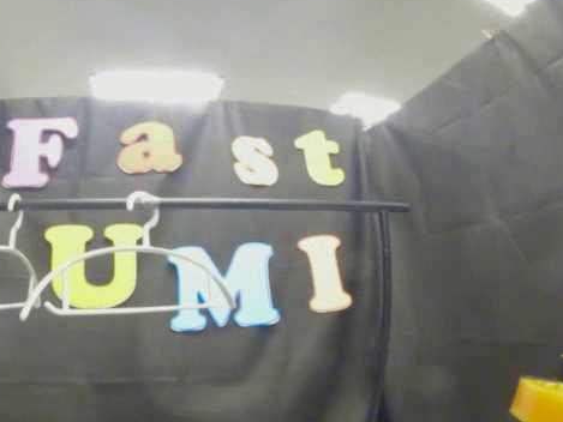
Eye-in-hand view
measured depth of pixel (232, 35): 100.7 in
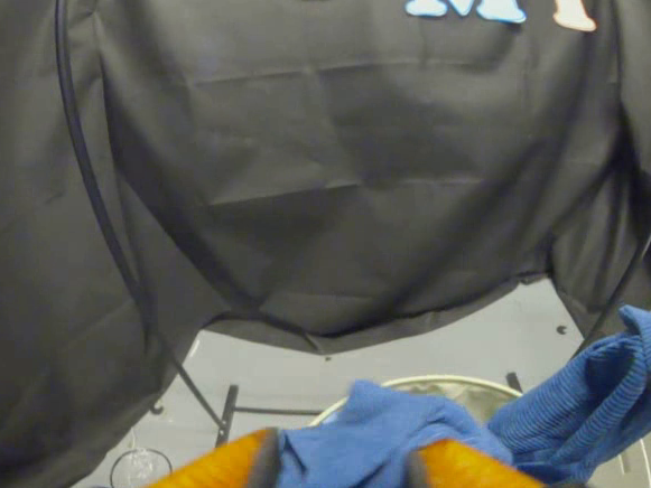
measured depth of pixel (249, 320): 45.4 in
